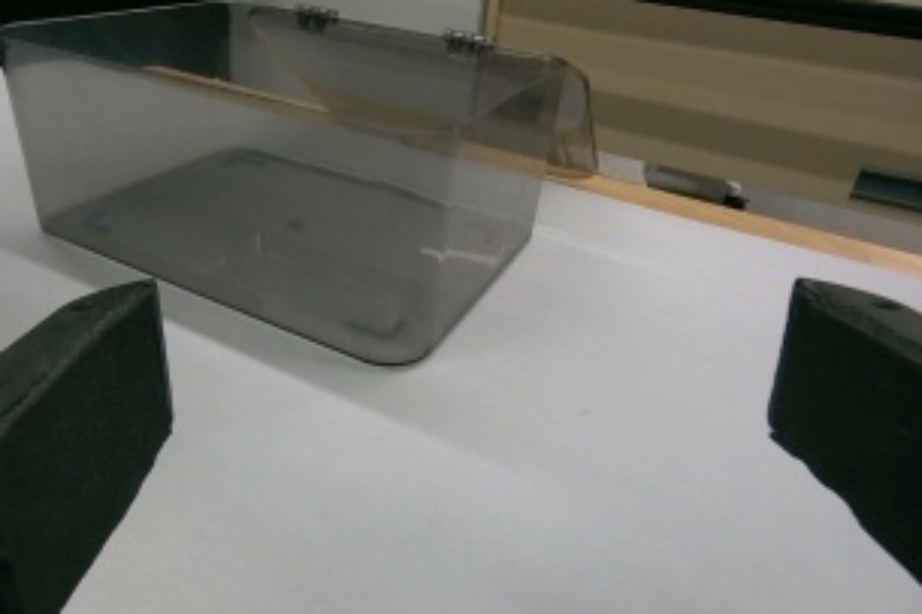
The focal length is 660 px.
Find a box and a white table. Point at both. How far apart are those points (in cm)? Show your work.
Box: pixel (288, 204), depth ≈ 24.8 cm
White table: pixel (618, 400), depth ≈ 25.6 cm
Offset across the image ≈ 14.8 cm
Depth offset = 25.6 - 24.8 = 0.8 cm
Straight-line distance = √(offset across the image² + depth offset²) = √(14.8² + 0.8²) = 14.8 cm
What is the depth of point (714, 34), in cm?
128.9
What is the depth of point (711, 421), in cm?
24.9
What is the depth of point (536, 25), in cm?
145.2
